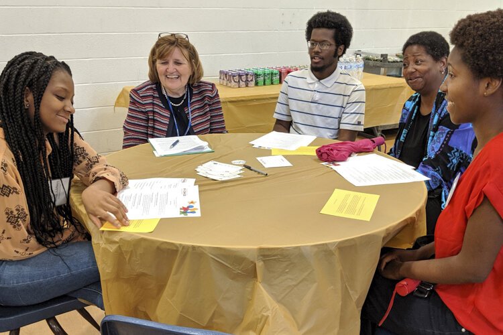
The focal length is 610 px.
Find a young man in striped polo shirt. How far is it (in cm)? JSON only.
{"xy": [322, 86], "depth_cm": 342.9}
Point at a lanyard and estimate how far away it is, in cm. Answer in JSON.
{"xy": [175, 118], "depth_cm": 329.8}
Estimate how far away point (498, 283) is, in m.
2.13
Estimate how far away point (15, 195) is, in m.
2.27
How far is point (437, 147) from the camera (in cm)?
282.2
